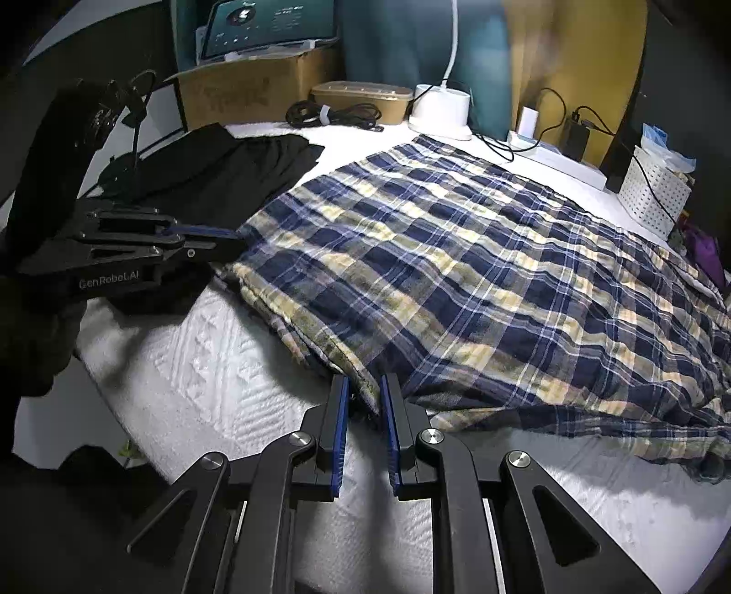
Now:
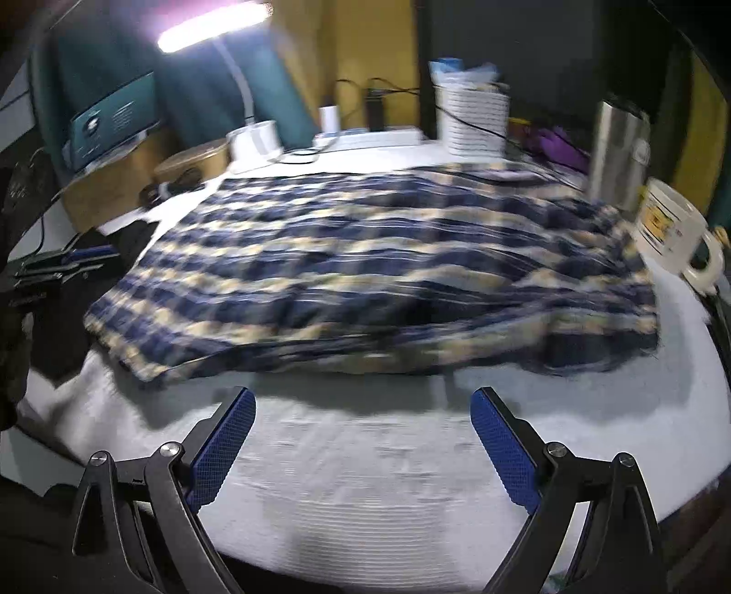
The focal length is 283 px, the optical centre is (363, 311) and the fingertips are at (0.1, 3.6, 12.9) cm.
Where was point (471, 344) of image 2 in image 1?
[685, 448]
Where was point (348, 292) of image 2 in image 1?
[636, 373]
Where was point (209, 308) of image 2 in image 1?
[489, 327]
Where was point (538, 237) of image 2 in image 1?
[712, 361]
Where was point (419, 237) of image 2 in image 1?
[662, 329]
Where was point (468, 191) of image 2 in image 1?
[682, 292]
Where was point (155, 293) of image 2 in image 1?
[369, 255]
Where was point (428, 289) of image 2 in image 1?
[682, 396]
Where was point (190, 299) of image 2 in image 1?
[451, 297]
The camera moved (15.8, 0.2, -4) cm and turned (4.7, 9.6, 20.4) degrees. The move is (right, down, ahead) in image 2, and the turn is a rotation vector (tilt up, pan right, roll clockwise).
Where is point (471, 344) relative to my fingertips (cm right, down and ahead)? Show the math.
In image 1: (685, 448)
Lens distortion: too large to triangulate
Depth by eye ~ 13.6 cm
Right of the camera ~ 5.5 cm
Down from the camera ~ 1.7 cm
From the fingertips = (right, down, depth) - fingertips = (5.5, 1.7, 13.6) - (0.1, 3.6, 12.9) = (5.4, -1.9, 0.7) cm
Is that point where the fingertips would close? no
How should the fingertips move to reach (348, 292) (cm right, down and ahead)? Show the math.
In image 1: (636, 373)
Lens distortion: too large to triangulate
Depth by eye ~ 16.7 cm
Right of the camera = (x - centre x) * depth / focal length = (348 - 363) * 16.7 / 283 = -0.9 cm
Down from the camera = (y - centre y) * depth / focal length = (292 - 311) * 16.7 / 283 = -1.1 cm
From the fingertips = (right, down, depth) - fingertips = (-0.9, -1.1, 16.7) - (0.1, 3.6, 12.9) = (-1.0, -4.7, 3.8) cm
Is that point where the fingertips would close? no
